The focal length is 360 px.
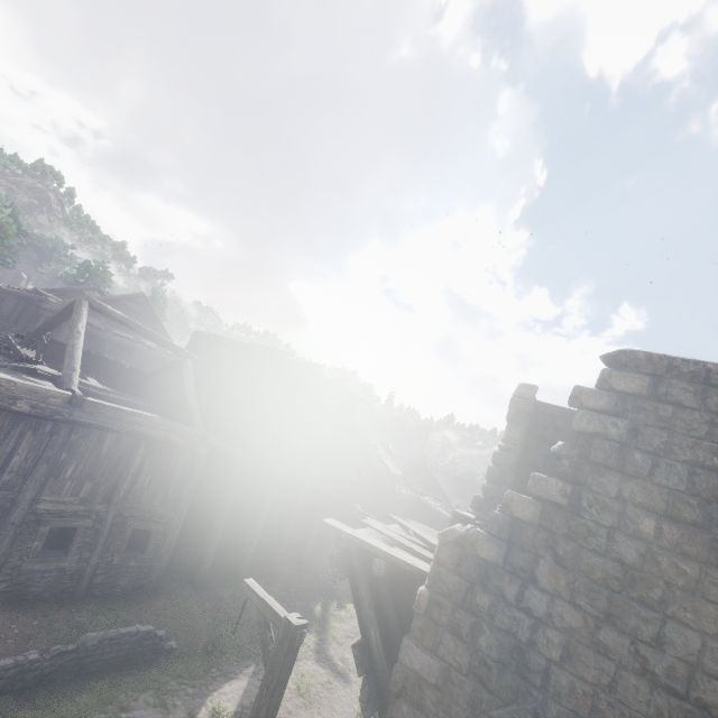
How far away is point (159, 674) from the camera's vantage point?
9820 mm

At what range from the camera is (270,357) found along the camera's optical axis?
18.3 metres

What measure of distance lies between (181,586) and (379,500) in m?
16.5

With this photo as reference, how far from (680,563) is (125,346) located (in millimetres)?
30232

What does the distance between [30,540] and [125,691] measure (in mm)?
4981

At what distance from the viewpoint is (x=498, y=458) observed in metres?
9.73

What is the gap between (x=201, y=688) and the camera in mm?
9812

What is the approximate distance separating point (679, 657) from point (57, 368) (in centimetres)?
2054

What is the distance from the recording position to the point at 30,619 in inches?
388

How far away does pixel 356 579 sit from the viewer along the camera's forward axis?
718 cm

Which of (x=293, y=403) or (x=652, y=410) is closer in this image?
(x=652, y=410)

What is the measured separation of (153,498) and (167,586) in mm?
4129

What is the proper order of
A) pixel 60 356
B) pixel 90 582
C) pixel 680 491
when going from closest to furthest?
pixel 680 491, pixel 90 582, pixel 60 356

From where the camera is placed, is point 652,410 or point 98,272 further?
point 98,272

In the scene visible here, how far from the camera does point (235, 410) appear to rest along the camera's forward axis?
59.4 ft

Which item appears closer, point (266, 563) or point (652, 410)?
point (652, 410)

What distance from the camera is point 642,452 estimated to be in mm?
5516

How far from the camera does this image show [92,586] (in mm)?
11703

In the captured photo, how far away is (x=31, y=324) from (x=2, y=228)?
16330 millimetres

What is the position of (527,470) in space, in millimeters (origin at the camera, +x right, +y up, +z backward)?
(5166, -3415, -10984)

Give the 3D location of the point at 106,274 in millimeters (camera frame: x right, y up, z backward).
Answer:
(-34398, 11517, -48812)

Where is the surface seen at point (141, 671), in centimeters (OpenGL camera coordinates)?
(-591, -850, -977)

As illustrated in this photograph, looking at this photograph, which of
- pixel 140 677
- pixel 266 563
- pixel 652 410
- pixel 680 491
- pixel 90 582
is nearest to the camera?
pixel 680 491
